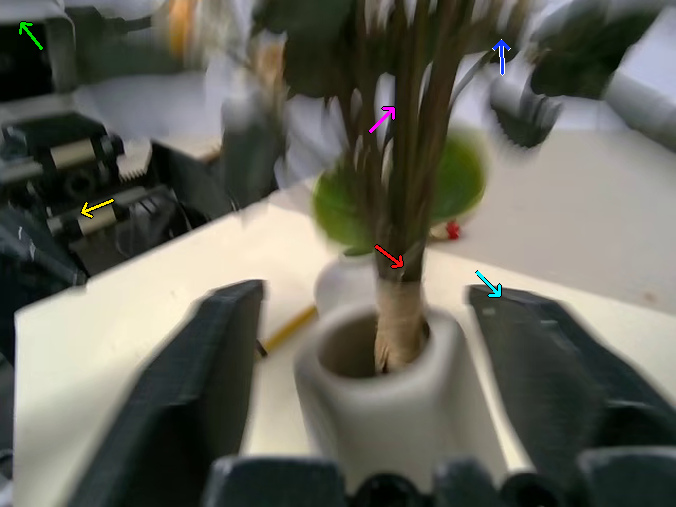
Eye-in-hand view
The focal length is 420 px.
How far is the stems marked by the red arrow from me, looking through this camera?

9.7 centimeters

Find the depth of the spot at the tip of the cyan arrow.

9.0 centimeters

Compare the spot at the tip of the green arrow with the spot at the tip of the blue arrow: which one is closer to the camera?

The spot at the tip of the blue arrow

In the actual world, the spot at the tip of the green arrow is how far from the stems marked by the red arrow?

18.6 centimeters

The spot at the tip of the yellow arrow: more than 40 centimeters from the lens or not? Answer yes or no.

No

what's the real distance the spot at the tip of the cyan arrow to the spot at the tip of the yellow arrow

18.7 centimeters

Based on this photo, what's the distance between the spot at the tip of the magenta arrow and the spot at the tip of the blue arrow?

2.9 centimeters

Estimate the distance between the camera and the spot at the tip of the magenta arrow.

8.7 centimeters

